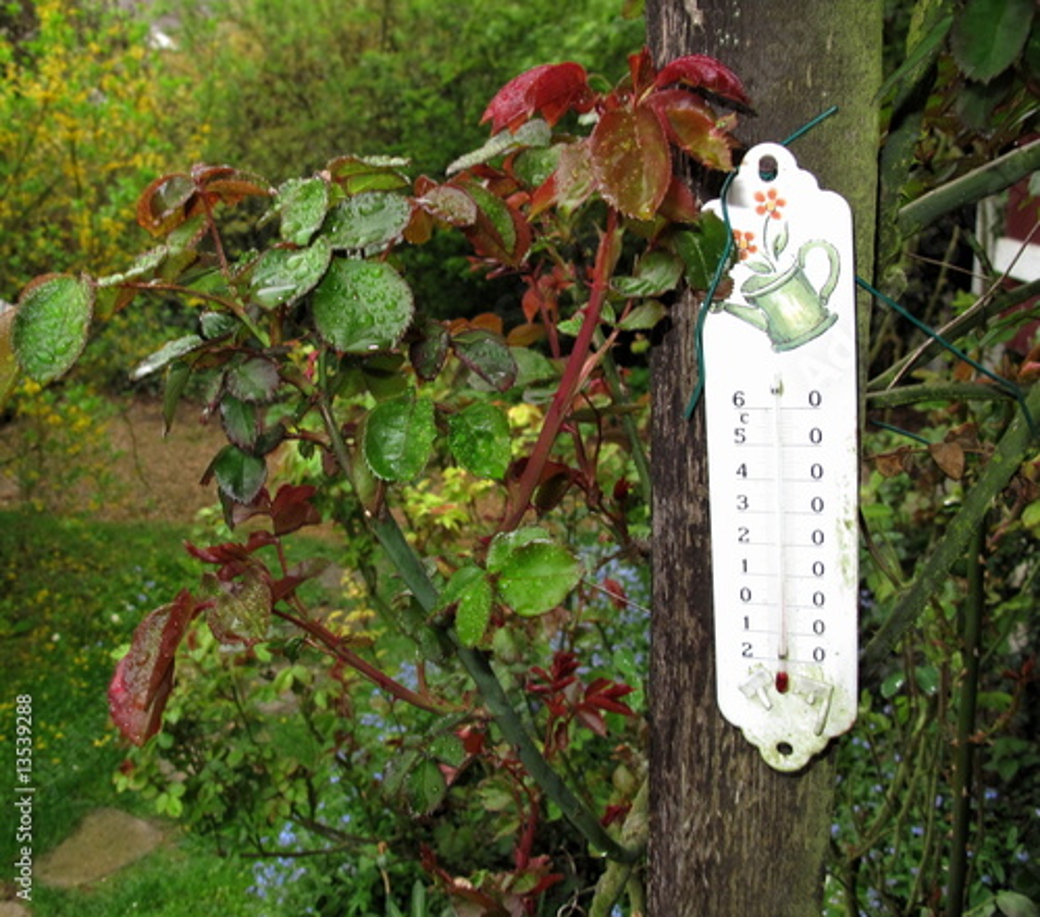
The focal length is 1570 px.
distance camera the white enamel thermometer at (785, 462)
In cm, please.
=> 49.4
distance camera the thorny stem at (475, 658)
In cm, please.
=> 53.7
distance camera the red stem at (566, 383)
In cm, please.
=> 50.8
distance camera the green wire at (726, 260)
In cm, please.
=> 49.0
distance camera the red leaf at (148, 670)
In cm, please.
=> 48.0
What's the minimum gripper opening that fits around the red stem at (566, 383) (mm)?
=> 6
